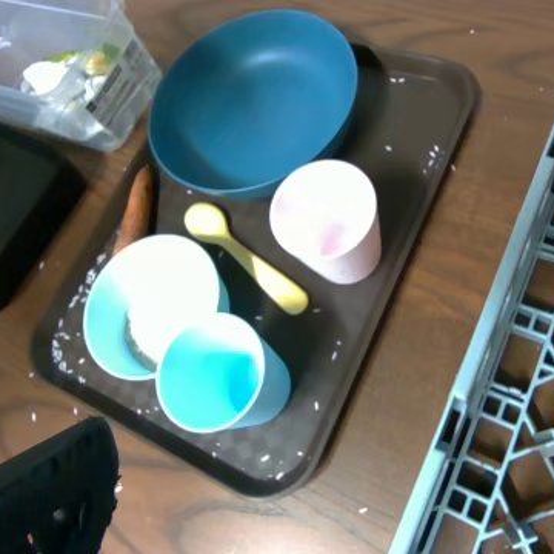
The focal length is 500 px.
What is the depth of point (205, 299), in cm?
42.7
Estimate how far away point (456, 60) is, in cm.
47.6
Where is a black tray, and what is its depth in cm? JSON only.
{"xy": [420, 91], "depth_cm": 46.8}
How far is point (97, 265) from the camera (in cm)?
47.9
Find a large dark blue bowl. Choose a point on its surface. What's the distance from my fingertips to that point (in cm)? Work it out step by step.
Where the fingertips would meet: pixel (351, 458), depth ≈ 9.5 cm
Large dark blue bowl: pixel (253, 105), depth ≈ 50.5 cm
Forward = object depth − fingertip depth = 50.5 − 9.5 = 41.0 cm
Right of the fingertips ≈ -10.0 cm
Down from the fingertips ≈ -20.6 cm
Total distance = √(forward² + right² + down²) = √(41.0² + (-10.0)² + (-20.6)²) = 47.0 cm
